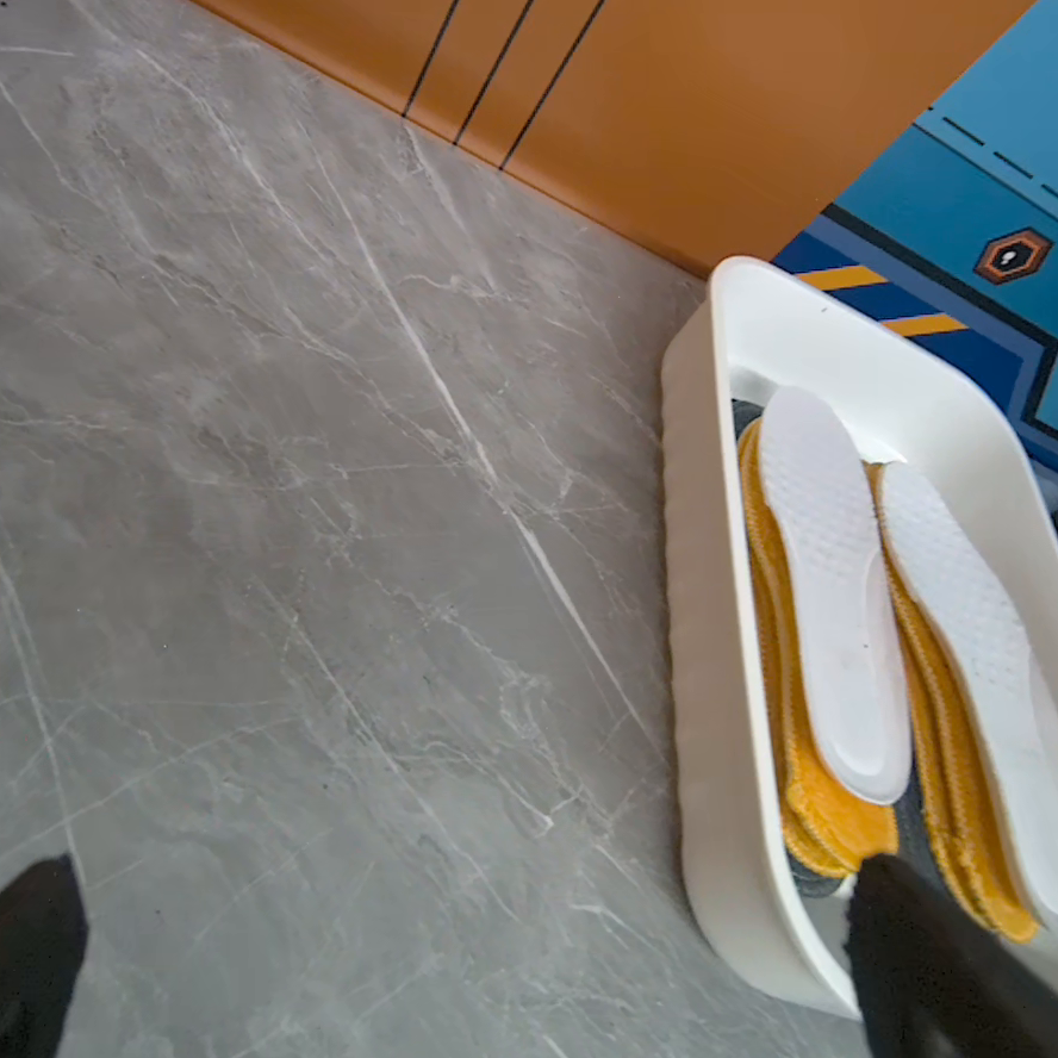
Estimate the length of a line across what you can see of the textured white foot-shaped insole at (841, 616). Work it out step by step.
Real size ≈ 21.6 cm
Edges: (796, 389), (879, 804)
Apparent size = √((879 - 796)² + (804 - 389)²) = 423 px
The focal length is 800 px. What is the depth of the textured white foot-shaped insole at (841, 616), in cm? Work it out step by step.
Depth = focal length · real size / apparent size = 800 · 21.6 / 423 = 40.9 cm
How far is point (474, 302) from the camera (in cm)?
44.6
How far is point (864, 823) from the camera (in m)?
0.332
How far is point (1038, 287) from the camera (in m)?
0.570
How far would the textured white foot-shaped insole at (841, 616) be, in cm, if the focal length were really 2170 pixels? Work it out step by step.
Depth = focal length · real size / apparent size = 2170 · 21.6 / 423 = 110.8 cm
